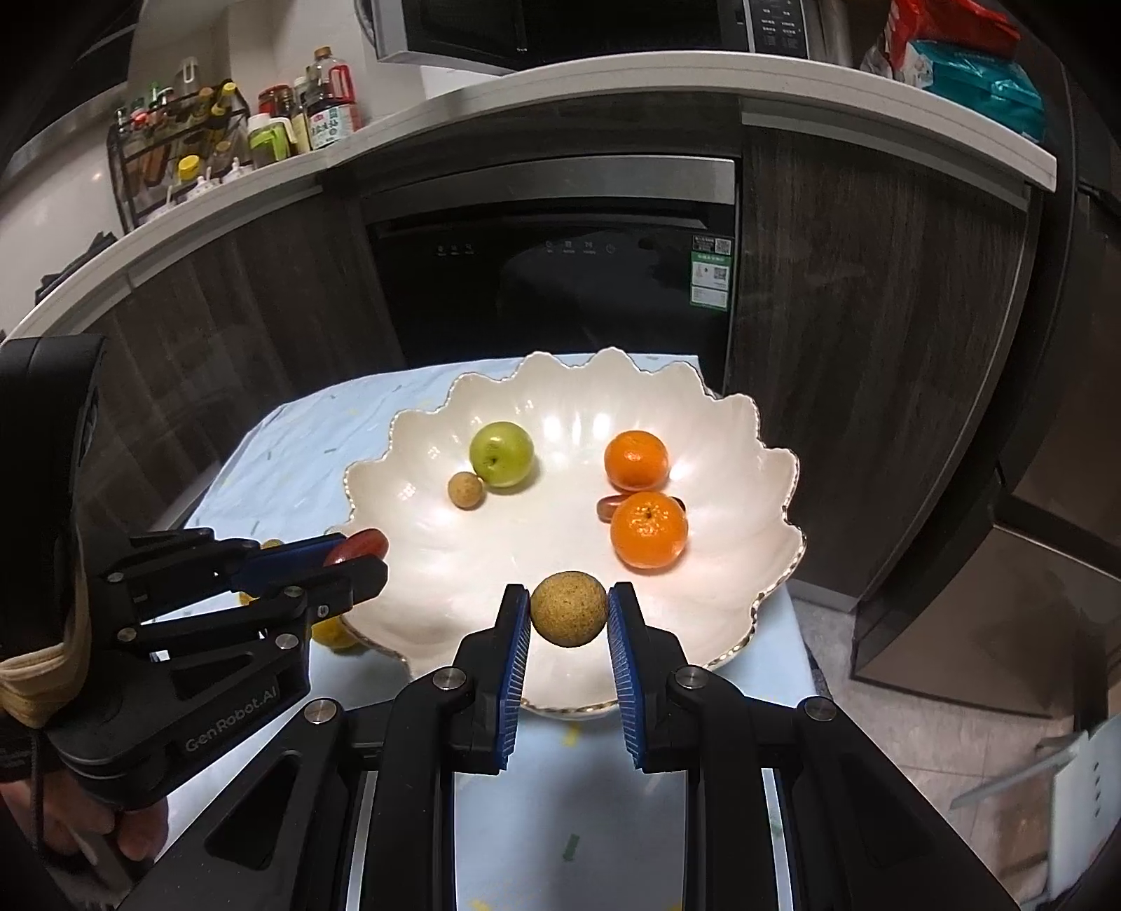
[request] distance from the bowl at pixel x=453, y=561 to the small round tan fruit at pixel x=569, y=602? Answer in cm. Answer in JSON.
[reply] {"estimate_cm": 19.0}
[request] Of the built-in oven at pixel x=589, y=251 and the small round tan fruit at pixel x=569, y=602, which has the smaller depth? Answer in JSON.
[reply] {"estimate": "small round tan fruit"}
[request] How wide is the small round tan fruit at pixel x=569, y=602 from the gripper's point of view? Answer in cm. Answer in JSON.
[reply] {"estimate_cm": 2.1}
